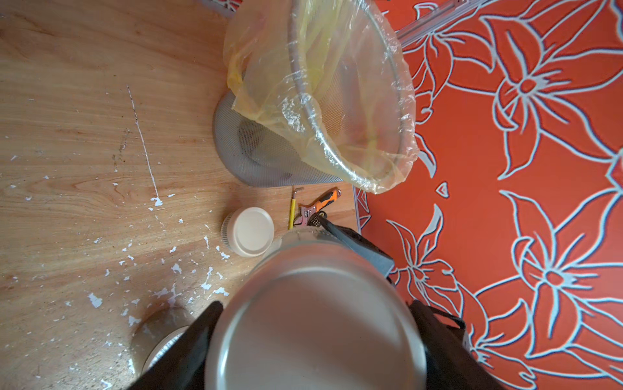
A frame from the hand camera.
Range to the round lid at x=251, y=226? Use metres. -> 0.380
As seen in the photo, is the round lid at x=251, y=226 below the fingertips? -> no
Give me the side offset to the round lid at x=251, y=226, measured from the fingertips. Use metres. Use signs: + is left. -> 0.110
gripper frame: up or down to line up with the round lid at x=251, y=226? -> down
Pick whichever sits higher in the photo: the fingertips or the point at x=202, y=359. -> the fingertips
